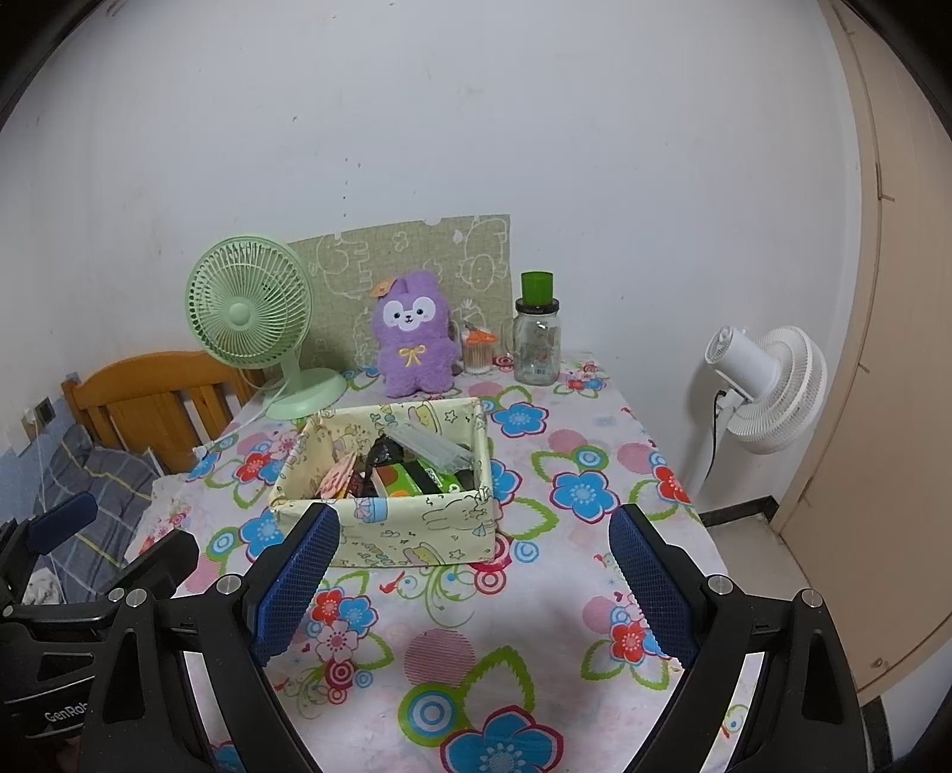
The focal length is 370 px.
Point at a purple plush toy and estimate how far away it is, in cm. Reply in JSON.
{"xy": [417, 355], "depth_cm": 59.4}
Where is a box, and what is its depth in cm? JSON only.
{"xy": [431, 530], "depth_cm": 29.3}
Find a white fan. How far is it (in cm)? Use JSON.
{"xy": [774, 374], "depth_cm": 54.6}
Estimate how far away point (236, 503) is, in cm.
40.8
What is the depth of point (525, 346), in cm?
59.4
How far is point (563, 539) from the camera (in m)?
0.345
